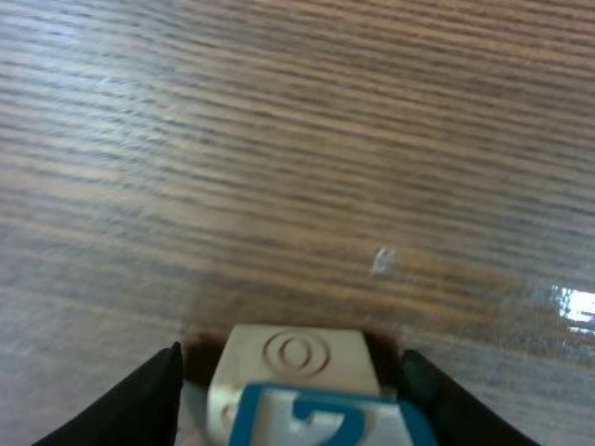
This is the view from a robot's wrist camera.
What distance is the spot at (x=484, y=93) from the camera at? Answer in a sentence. The distance between the lens and the spot at (x=484, y=93) is 90 mm.
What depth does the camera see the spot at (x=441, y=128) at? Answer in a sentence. The camera is separated from the spot at (x=441, y=128) by 91 mm.
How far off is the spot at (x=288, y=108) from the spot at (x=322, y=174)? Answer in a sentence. A string stretched from the spot at (x=322, y=174) to the spot at (x=288, y=108) would measure 17 mm.
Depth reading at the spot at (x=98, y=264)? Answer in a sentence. The distance from the camera to the spot at (x=98, y=264) is 97 mm.
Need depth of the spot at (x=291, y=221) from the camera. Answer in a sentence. The camera is separated from the spot at (x=291, y=221) by 95 mm.
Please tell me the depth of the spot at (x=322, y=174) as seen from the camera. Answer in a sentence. Measured from the camera, the spot at (x=322, y=174) is 93 mm away.
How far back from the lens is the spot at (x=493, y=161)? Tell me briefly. The scene depth at the spot at (x=493, y=161) is 92 mm.
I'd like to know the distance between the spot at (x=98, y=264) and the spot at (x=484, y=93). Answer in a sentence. Going straight from the spot at (x=98, y=264) to the spot at (x=484, y=93) covers 99 mm.
